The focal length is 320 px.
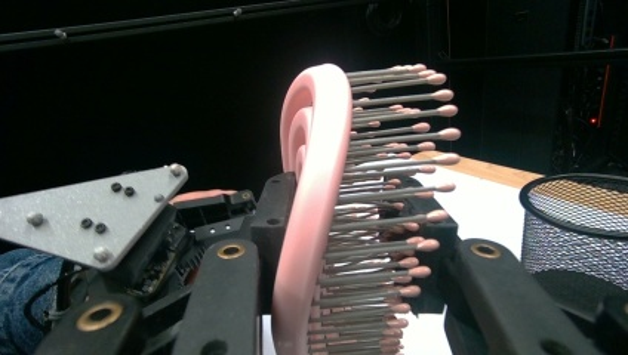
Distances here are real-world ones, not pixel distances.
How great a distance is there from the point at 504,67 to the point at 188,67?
42.24 inches

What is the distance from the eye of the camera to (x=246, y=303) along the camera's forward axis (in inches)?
2.18

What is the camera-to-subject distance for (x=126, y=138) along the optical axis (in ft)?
3.292

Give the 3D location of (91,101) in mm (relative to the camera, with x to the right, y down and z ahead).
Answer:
(-651, -224, 937)

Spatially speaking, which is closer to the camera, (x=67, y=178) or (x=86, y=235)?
(x=86, y=235)

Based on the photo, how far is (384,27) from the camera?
1309 mm

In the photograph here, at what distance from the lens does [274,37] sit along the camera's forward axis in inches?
44.12

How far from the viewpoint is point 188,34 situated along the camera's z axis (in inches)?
39.26

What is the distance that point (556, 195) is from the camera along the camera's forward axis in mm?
246

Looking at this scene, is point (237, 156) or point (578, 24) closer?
point (237, 156)

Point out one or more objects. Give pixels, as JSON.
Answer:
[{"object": "pink hairbrush", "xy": [319, 222]}]

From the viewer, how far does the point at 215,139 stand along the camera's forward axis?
3.706 feet

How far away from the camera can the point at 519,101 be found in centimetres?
130.6

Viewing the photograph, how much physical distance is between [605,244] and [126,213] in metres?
0.266

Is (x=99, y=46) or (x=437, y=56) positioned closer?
(x=99, y=46)

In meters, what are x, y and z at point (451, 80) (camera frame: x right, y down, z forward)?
(0.593, -0.418, 1.381)

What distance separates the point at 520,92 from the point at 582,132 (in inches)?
22.73

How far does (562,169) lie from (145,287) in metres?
1.797
